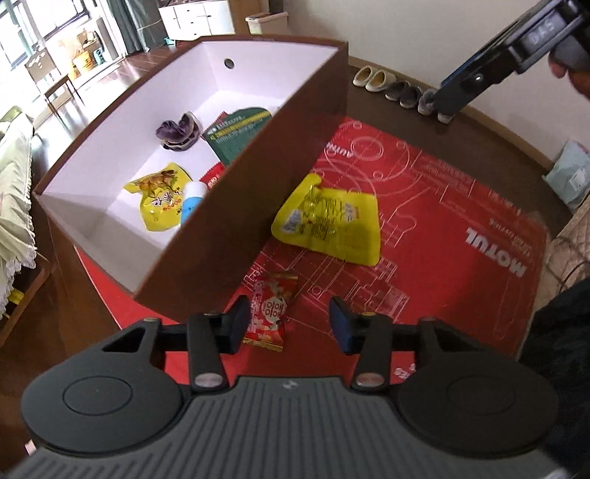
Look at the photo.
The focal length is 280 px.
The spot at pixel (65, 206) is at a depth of 258 millimeters.
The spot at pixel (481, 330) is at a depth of 201 millimeters.
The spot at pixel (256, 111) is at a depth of 333 millimeters.
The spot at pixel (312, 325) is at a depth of 227 millimeters.
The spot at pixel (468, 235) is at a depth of 250 millimeters.
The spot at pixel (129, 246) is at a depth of 287 millimeters.
